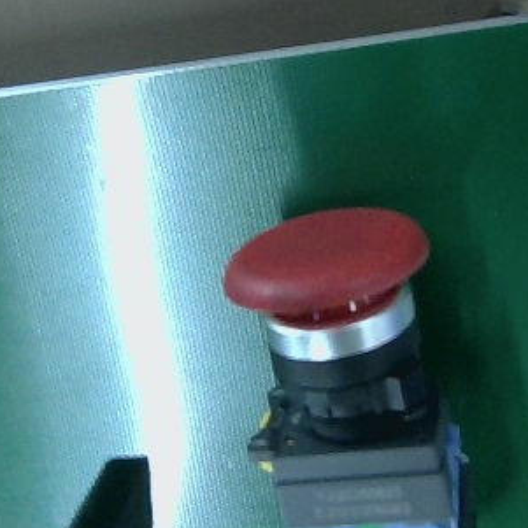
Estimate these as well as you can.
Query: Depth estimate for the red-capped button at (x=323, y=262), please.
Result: It's roughly 6.0 in from the lens.
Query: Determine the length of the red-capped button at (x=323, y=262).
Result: I'd guess 1.6 in.
